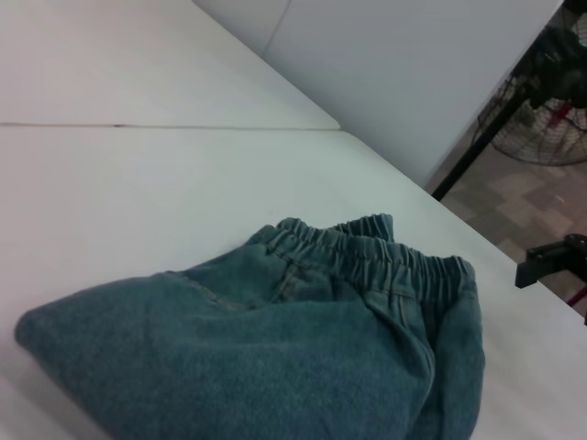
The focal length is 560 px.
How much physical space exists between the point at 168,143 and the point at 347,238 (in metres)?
0.219

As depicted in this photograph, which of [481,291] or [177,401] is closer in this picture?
[177,401]

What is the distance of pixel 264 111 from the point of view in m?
0.774

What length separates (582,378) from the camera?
0.611m

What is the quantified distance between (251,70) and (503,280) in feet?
1.636

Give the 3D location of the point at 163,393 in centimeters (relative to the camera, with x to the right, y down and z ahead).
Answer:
(-6.0, 8.4, 27.4)

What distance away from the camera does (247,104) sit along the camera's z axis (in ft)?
2.502

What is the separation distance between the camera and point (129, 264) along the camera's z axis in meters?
0.377

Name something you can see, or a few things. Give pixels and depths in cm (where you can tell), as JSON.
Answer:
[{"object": "fan", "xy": [550, 119]}, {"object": "shorts", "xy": [275, 357], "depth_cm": 31.0}]

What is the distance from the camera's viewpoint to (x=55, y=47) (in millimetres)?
589

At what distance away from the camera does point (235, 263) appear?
409 millimetres

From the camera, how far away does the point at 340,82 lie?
0.960m

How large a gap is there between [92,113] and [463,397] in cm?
39.3

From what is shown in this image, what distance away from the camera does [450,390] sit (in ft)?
1.190

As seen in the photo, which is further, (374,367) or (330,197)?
(330,197)

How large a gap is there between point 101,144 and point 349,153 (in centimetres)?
42.3

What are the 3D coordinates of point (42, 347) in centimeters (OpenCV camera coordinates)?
(-12.1, 6.2, 28.0)

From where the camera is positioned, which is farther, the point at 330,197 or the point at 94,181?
the point at 330,197
